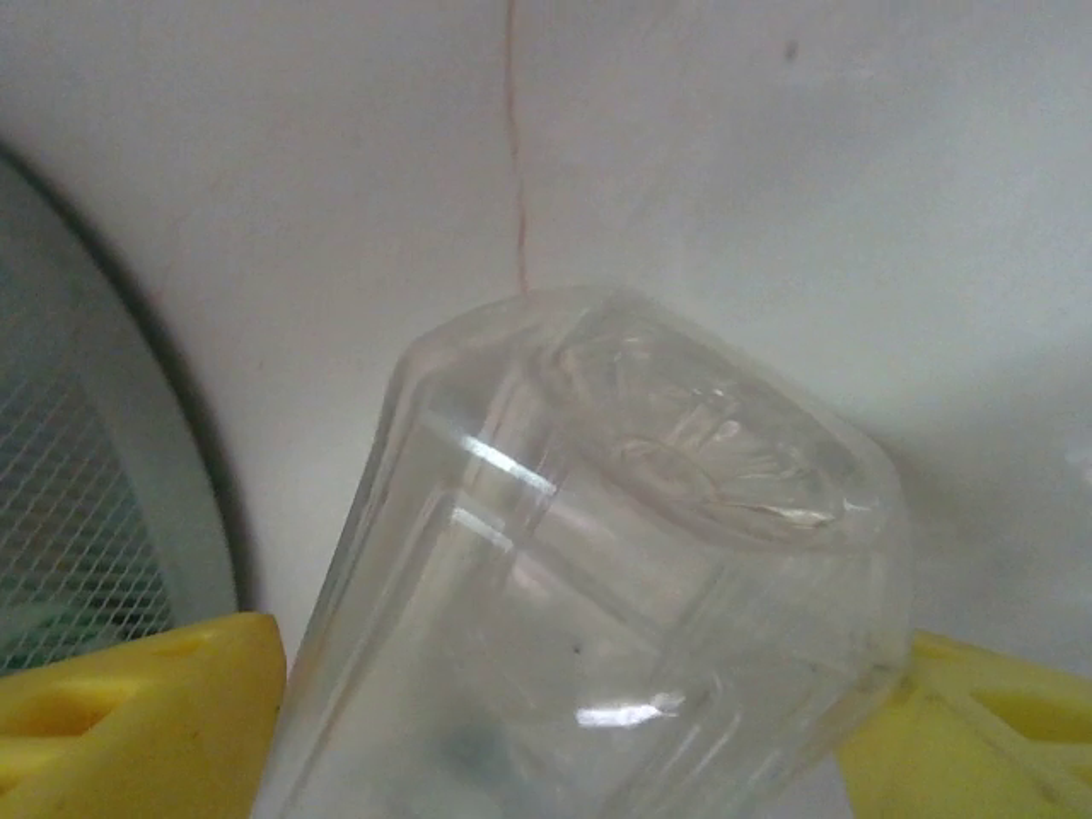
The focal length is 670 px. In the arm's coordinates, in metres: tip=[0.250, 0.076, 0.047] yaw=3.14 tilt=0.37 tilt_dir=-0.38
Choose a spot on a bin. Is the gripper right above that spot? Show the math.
Bin: pixel (69, 514)
Where the gripper would land: (614, 536)
Error right in the image ≈ -0.113 m
Error up in the image ≈ -0.005 m, ignoring height (the point only appears above the landing spot because of the viewpoint)
Image right, in the arm's axes = (cos(yaw), sin(yaw)) = (cos(3.14), sin(3.14)) = (-1.000, 0.002)
Image up, in the arm's axes = (-sin(yaw), cos(yaw)) = (-0.002, -1.000)
Move = error right · image right + error up · image up = -0.113 · (-1.000, 0.002) + (-0.005) · (-0.002, -1.000) = (0.113, 0.005) m
Target = tip + move = (0.250, 0.076) + (0.113, 0.005) = (0.363, 0.081) m
Distance to move = √(0.113² + 0.005²) = 0.113 m
Lined up (within 0.02 m)? 0.113 ≥ 0.02, so no
